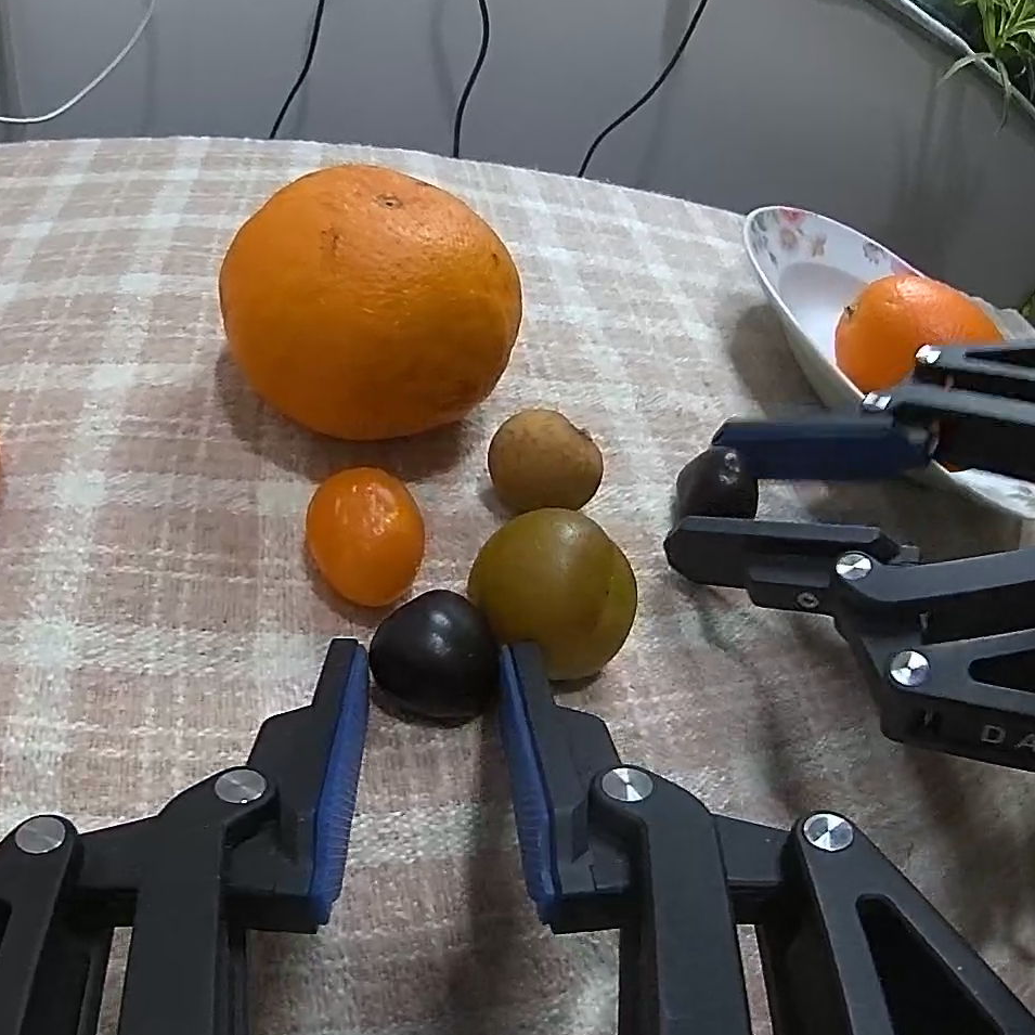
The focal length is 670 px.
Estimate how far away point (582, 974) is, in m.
0.095
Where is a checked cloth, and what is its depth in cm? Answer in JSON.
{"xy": [13, 657], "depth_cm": 10.9}
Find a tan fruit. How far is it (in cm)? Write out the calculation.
Pixel: (543, 461)
Opposite edges: (486, 463), (602, 456)
Size in the image = √((602 - 486)² + (463 - 456)²) = 116 px
Real size ≈ 2.7 cm
Depth = focal length × real size / size in the image = 670 × 2.7 / 116 = 15.6 cm
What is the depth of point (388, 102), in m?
0.419
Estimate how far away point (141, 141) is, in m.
0.242
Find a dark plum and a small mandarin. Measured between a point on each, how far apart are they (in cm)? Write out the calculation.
Dark plum: at (431, 654), depth ≈ 11.5 cm
Small mandarin: at (364, 535), depth ≈ 12.9 cm
Difference across the image ≈ 2.4 cm
Depth difference = 12.9 - 11.5 = 1.4 cm
Straight-line distance = √(difference across the image² + depth difference²) = √(2.4² + 1.4²) = 2.8 cm
